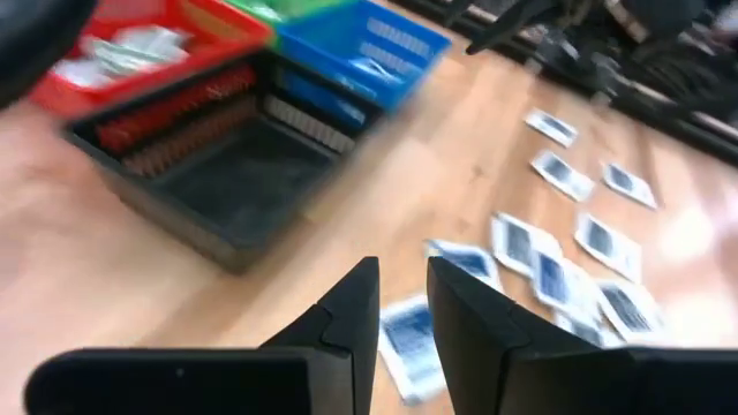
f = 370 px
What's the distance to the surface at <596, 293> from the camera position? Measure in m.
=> approx. 0.265 m
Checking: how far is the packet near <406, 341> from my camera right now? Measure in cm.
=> approx. 20.2 cm
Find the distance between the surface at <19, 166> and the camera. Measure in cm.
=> approx. 21.0 cm
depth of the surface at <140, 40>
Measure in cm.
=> approx. 28.7 cm
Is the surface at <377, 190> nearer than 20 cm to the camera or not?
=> no
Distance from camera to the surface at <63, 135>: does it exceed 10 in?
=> no
